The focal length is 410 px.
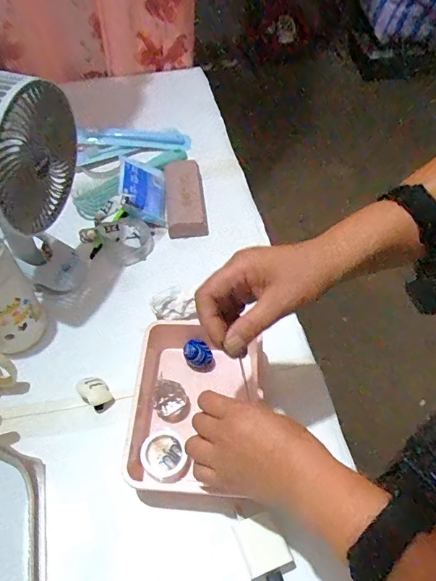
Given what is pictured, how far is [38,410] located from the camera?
487 millimetres

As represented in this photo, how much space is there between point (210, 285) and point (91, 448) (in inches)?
10.90

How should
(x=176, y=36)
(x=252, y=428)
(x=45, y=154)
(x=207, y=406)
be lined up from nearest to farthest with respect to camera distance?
(x=252, y=428) < (x=207, y=406) < (x=45, y=154) < (x=176, y=36)

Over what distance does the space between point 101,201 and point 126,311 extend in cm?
25.3

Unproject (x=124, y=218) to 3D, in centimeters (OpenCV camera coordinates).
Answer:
(-15.3, -11.4, 66.3)

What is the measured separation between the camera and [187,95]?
43.26 inches

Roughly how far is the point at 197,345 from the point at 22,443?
0.239 meters

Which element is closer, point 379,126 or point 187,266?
point 187,266

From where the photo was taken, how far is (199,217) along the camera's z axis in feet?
2.227

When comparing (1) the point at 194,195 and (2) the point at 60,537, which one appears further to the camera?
(1) the point at 194,195

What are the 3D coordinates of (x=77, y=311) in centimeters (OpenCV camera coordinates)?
(-20.5, 3.1, 58.3)

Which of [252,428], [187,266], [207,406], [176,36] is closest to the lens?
[252,428]

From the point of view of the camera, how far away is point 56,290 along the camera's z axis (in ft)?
1.927

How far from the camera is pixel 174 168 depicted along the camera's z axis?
0.762m

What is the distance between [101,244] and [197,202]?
6.80 inches

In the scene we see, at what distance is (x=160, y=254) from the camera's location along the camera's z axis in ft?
2.161

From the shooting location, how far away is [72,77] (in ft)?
3.678

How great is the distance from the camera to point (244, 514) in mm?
385

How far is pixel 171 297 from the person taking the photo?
560 millimetres

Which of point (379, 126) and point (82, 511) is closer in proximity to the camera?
point (82, 511)

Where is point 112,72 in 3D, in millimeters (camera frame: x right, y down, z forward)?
(-292, -591, 1160)

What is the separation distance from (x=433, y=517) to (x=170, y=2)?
1.091 meters

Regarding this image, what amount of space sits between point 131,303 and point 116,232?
0.391 feet
